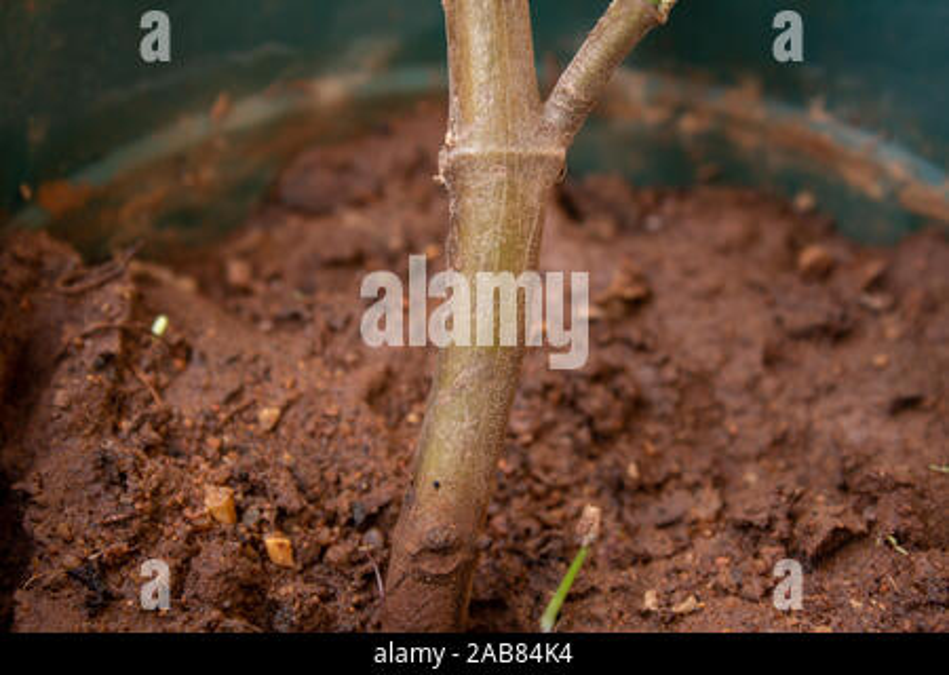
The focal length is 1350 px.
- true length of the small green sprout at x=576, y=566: 2.5 centimeters
